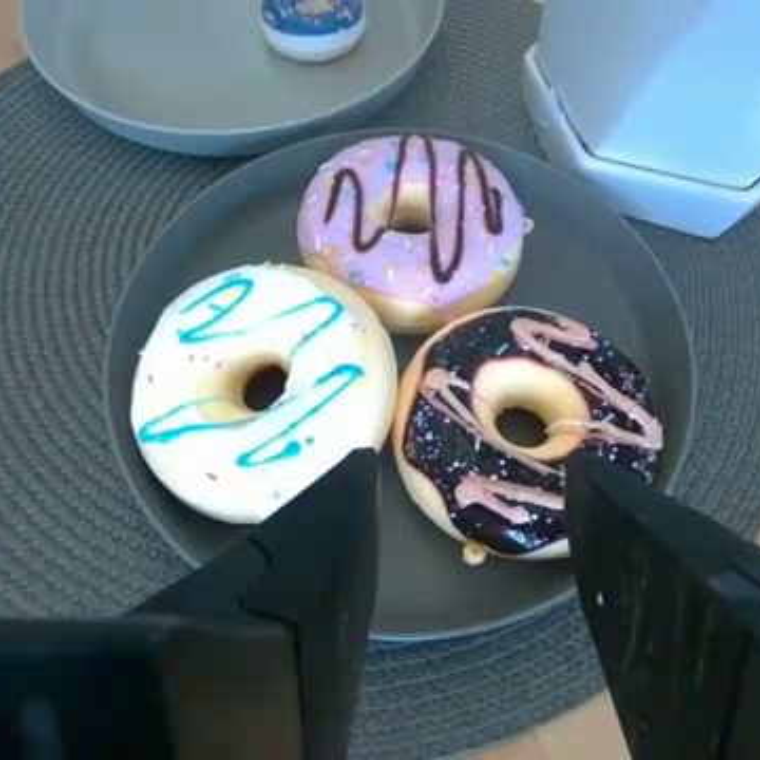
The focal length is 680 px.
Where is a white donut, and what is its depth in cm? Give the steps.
Location: (262, 317)
Edge pixels: (142, 455), (372, 313)
Apparent size = √((372 - 142)² + (455 - 313)²) = 270 px
True size ≈ 8.2 cm
Depth = focal length · true size / apparent size = 680 · 8.2 / 270 = 20.7 cm
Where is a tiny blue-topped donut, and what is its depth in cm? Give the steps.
Location: (315, 34)
Edge pixels: (262, 31), (364, 31)
Apparent size = 364 - 262 = 102 px
True size ≈ 4.8 cm
Depth = focal length · true size / apparent size = 680 · 4.8 / 102 = 32.0 cm
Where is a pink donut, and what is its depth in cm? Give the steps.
Location: (412, 224)
Edge pixels: (330, 161), (501, 293)
Apparent size = √((501 - 330)² + (293 - 161)²) = 216 px
True size ≈ 8.2 cm
Depth = focal length · true size / apparent size = 680 · 8.2 / 216 = 25.8 cm
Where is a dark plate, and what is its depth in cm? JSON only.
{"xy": [592, 275], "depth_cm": 27.0}
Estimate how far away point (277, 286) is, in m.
0.220
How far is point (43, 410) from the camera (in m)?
0.238
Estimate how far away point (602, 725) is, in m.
0.196
